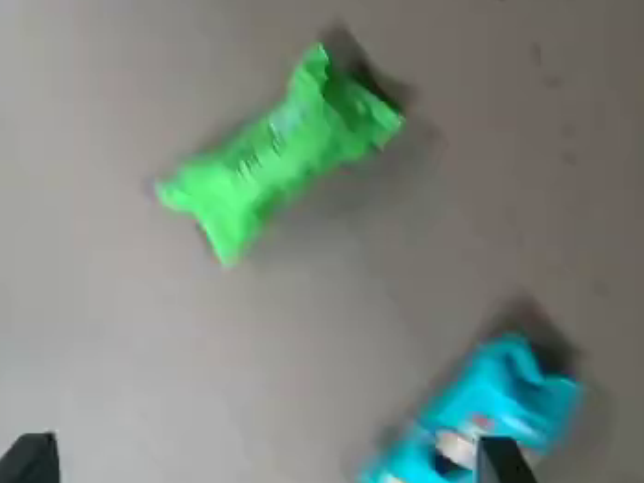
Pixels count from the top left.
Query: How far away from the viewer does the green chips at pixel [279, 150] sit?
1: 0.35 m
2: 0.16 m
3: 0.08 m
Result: 1
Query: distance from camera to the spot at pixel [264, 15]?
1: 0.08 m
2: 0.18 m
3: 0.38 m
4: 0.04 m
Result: 3
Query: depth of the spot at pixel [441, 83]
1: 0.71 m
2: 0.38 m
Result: 2
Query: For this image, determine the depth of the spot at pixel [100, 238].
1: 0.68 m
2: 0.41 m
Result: 2
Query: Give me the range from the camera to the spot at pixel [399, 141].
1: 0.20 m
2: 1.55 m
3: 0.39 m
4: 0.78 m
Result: 3
